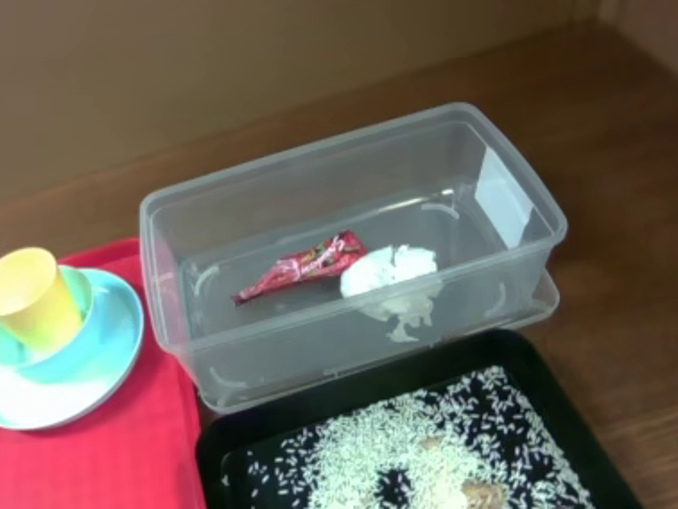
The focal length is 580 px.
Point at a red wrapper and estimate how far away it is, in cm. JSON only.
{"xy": [325, 260], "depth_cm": 55.2}
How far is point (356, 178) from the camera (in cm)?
55.4
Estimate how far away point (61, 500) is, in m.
0.479
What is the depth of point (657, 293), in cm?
48.3
